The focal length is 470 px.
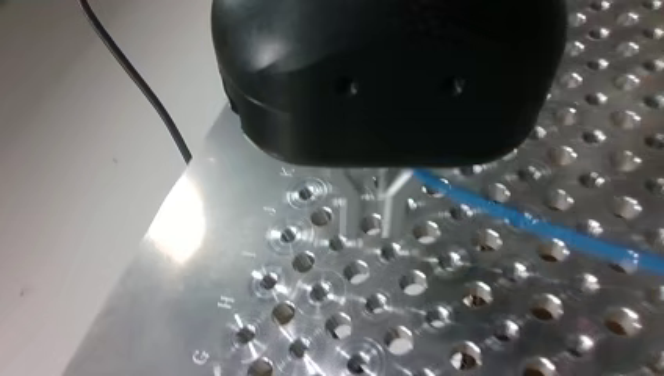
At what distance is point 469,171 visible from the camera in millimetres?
178

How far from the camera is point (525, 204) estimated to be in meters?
0.17

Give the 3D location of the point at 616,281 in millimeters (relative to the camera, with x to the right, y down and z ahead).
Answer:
(84, 24, 145)

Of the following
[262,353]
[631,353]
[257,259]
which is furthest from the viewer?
[257,259]

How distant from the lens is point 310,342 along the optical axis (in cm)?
15.5

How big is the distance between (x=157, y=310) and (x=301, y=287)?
55mm

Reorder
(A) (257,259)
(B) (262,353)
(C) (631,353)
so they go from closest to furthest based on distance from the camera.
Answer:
(C) (631,353) < (B) (262,353) < (A) (257,259)

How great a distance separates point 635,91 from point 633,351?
0.334 feet

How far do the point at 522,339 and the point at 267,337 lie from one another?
0.08 metres

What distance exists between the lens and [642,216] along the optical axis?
15.4 centimetres

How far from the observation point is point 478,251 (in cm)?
16.0

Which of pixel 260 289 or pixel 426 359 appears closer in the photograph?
pixel 426 359

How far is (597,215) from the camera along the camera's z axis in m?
0.16

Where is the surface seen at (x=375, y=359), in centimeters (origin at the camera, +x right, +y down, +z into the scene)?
(1.2, 4.9, 14.8)

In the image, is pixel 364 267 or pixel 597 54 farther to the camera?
pixel 597 54

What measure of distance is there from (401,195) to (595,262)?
0.07 meters

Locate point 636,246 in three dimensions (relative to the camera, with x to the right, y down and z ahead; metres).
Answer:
(0.093, 0.014, 0.149)

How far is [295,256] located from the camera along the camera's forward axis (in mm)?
175

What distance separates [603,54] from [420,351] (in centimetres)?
14.5

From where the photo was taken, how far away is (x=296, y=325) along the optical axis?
0.524 ft

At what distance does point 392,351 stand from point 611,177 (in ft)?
0.31

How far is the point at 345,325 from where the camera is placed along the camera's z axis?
0.512ft

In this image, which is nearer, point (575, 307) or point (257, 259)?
point (575, 307)
